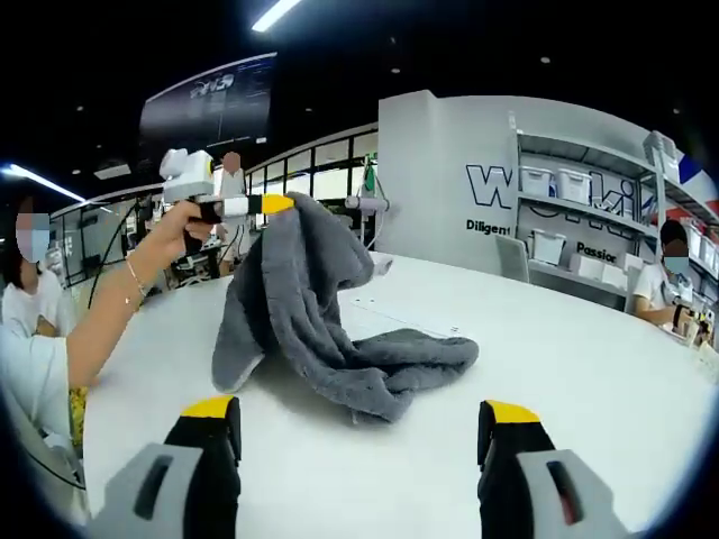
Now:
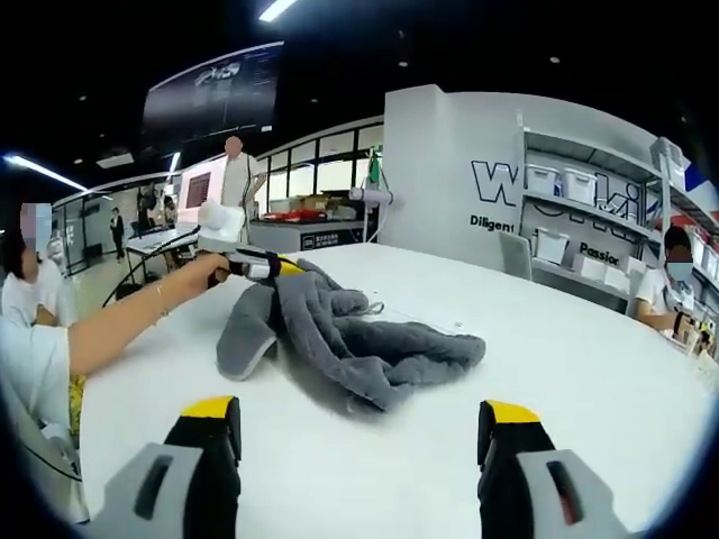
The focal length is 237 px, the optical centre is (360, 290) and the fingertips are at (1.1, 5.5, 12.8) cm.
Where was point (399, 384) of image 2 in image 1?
[399, 392]
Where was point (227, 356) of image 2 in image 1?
[220, 368]
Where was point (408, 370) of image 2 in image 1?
[406, 377]
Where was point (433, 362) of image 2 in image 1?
[427, 367]
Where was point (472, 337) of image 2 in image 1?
[465, 340]
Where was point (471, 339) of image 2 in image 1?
[464, 342]
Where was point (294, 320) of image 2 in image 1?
[286, 333]
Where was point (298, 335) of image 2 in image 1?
[290, 347]
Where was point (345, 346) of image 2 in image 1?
[339, 353]
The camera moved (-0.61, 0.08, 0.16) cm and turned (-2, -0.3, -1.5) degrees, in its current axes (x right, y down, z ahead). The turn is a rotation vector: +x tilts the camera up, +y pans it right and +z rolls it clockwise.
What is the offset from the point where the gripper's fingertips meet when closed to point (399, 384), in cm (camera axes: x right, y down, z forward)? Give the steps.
Same point in image 1: (399, 392)
Lens distortion: small
Without the rotation = (399, 392) rotated by (2, 0.3, 1.5) degrees = (397, 383)
Parallax in x = 397 − 399 = -2 px, too small to triangulate
Estimated depth ≈ 24.3 cm
Right of the camera ≈ 4.3 cm
Down from the camera ≈ 10.3 cm
Offset = (right, down, depth) − fingertips = (4.3, 10.3, 24.3) − (1.1, 5.5, 12.8) = (3.2, 4.8, 11.5) cm
Between the fingers? no
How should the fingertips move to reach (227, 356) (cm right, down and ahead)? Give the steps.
Same point in image 1: (220, 368)
Lens distortion: too large to triangulate
Estimated depth ≈ 25.1 cm
Right of the camera ≈ -16.4 cm
Down from the camera ≈ 8.1 cm
Offset = (right, down, depth) − fingertips = (-16.4, 8.1, 25.1) − (1.1, 5.5, 12.8) = (-17.5, 2.6, 12.3) cm
Between the fingers? no
